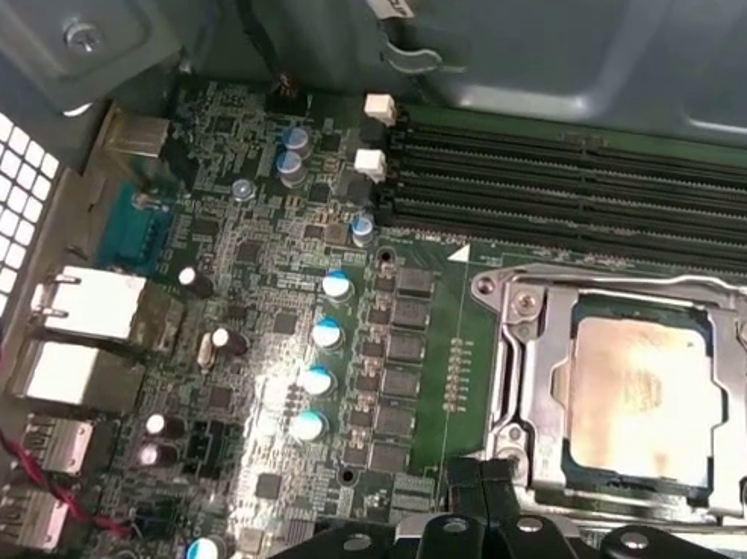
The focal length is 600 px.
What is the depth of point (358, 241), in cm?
19.1
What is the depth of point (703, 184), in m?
0.20
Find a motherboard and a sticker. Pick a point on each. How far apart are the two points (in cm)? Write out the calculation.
Motherboard: at (350, 331), depth ≈ 18.1 cm
Sticker: at (388, 5), depth ≈ 17.0 cm
Offset across the image ≈ 9.5 cm
Depth offset = 18.1 - 17.0 = 1.1 cm
Straight-line distance = sqrt(offset across the image^2 + depth offset^2) = sqrt(9.5^2 + 1.1^2) = 9.6 cm
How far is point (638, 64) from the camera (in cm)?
18.0
